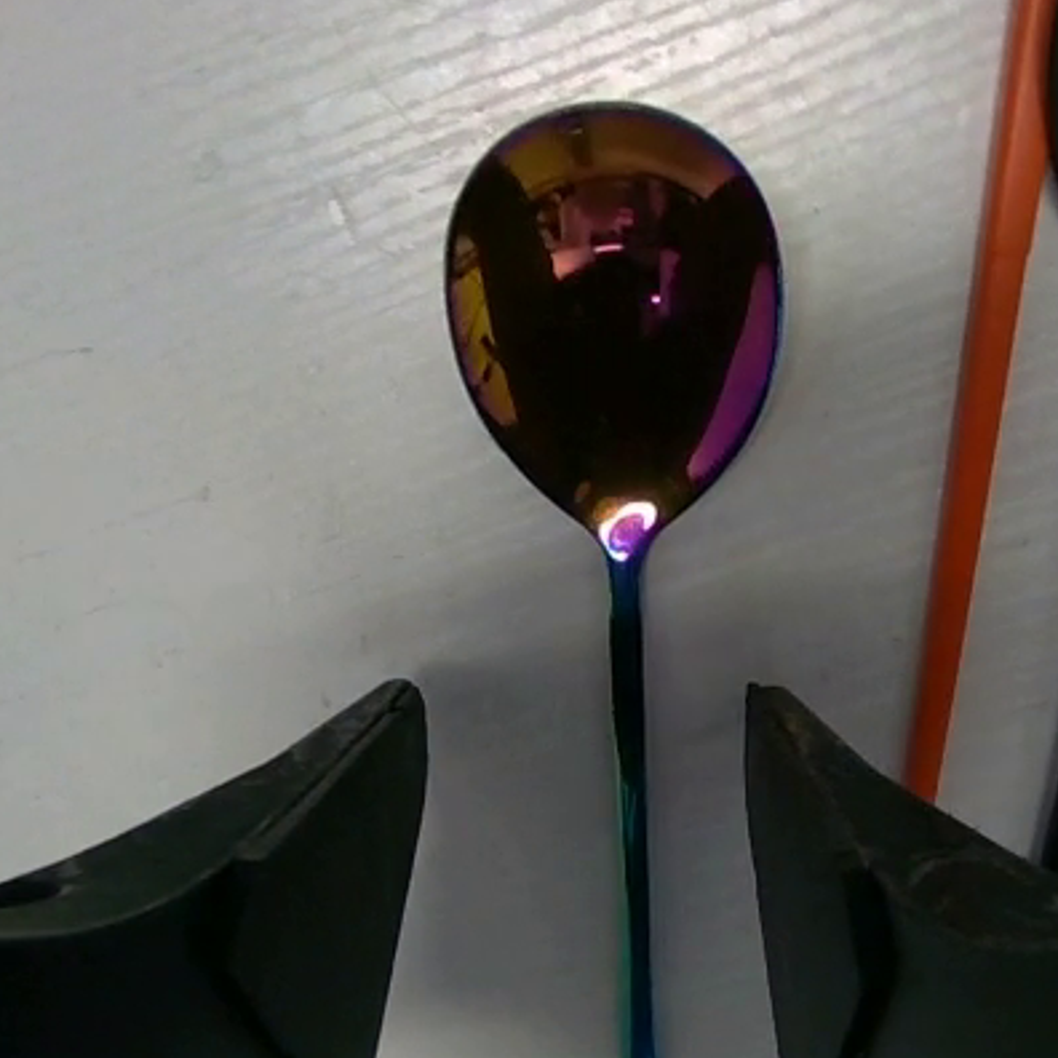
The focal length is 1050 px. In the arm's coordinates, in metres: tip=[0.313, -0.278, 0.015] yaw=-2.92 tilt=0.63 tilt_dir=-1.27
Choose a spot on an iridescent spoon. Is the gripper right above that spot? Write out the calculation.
Iridescent spoon: at (618, 303)
Going straight down, the gripper lands at: (583, 700)
Offset right in the image: about 0.007 m
Offset up in the image: about 0.056 m
Image right, in the arm's axes = (cos(yaw), sin(yaw)) = (cos(-2.92), sin(-2.92)) = (-0.976, -0.220)
Image up, in the arm's axes = (-sin(yaw), cos(yaw)) = (0.220, -0.976)
Move = offset right * image right + offset up * image up = 0.007 * (-0.976, -0.220) + 0.056 * (0.220, -0.976) = (0.005, -0.056) m
Goal = tip + move = (0.313, -0.278) + (0.005, -0.056) = (0.318, -0.334) m
Distance to move = sqrt(0.005^2 + (-0.056)^2) = 0.056 m
Lined up (within 0.02 m)? 0.056 >= 0.02, so no
